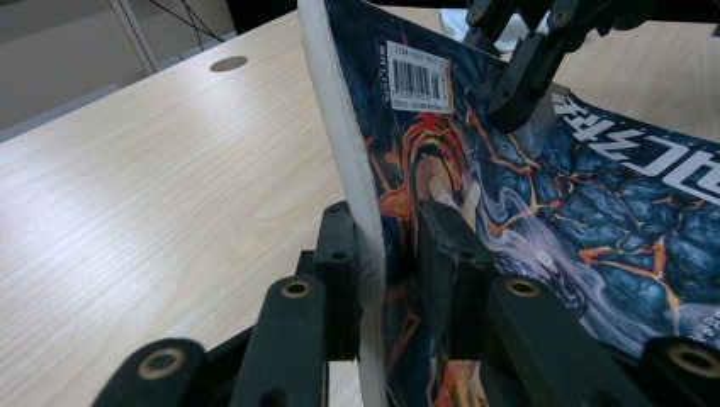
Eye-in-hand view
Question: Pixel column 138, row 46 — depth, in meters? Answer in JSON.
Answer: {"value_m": 1.817}

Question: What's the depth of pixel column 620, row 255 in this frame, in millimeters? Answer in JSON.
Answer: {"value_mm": 176}

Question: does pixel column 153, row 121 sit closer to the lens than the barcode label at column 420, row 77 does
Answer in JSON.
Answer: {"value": false}

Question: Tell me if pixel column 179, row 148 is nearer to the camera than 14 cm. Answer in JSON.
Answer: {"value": false}

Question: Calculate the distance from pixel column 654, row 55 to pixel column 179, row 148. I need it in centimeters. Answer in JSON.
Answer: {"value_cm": 43.6}

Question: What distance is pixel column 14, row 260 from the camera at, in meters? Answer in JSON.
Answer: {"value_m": 0.235}

